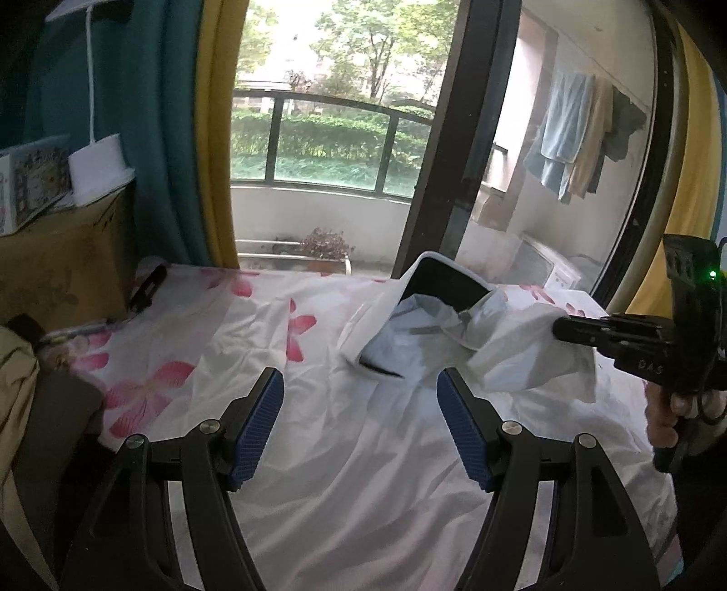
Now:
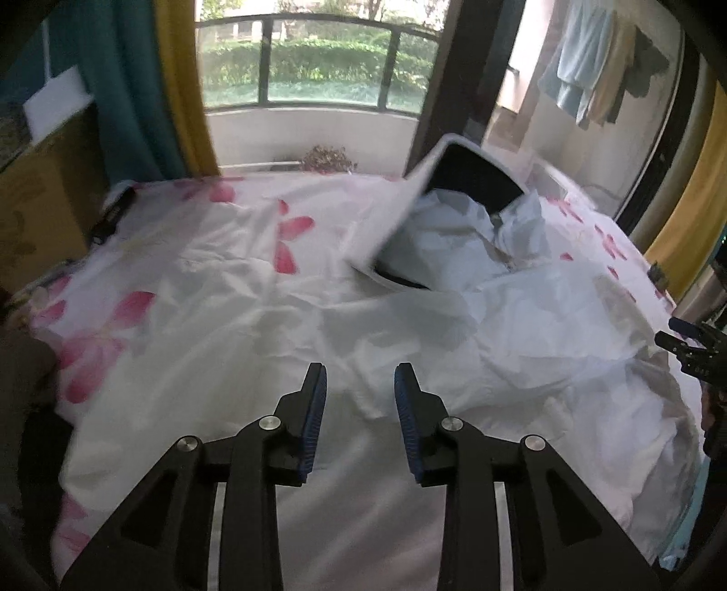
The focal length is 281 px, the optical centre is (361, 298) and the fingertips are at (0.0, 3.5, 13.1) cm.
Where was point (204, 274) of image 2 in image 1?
[233, 356]
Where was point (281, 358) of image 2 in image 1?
[291, 422]
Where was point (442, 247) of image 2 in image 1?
[416, 343]
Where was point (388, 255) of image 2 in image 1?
[372, 351]
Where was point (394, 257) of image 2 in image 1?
[377, 352]
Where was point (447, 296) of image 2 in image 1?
[416, 382]
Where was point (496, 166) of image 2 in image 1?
[464, 272]
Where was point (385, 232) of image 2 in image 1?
[371, 333]
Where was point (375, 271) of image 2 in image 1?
[362, 363]
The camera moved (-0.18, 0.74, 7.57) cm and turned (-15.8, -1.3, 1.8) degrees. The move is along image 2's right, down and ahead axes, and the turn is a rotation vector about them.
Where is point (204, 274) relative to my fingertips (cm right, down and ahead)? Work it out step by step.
In image 1: (233, 356)
Lens distortion: too large to triangulate
Estimated depth ≈ 19.3 cm
Right of the camera ≈ -12.1 cm
Down from the camera ≈ -1.8 cm
Offset = (right, down, depth) - fingertips = (-12.1, -1.8, 19.3) - (0.0, 3.5, 13.1) = (-12.1, -5.3, 6.2) cm
Between the fingers? no
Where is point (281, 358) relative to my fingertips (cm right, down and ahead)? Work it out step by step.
In image 1: (291, 422)
Lens distortion: too large to triangulate
Estimated depth ≈ 15.6 cm
Right of the camera ≈ -4.7 cm
Down from the camera ≈ 3.5 cm
Offset = (right, down, depth) - fingertips = (-4.7, 3.5, 15.6) - (0.0, 3.5, 13.1) = (-4.7, 0.0, 2.5) cm
Between the fingers? no
